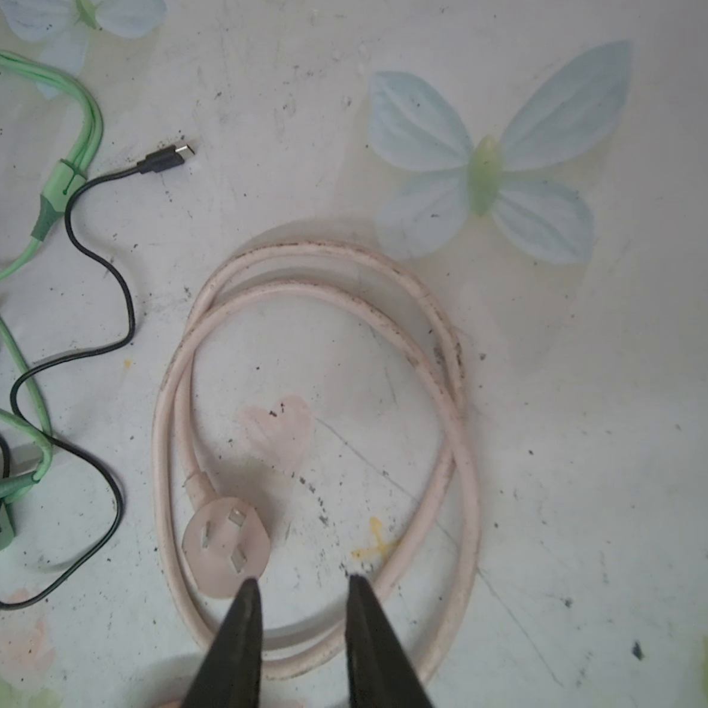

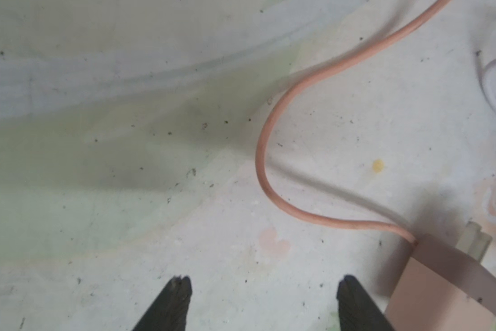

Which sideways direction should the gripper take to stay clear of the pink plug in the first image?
right

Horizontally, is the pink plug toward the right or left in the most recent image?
right

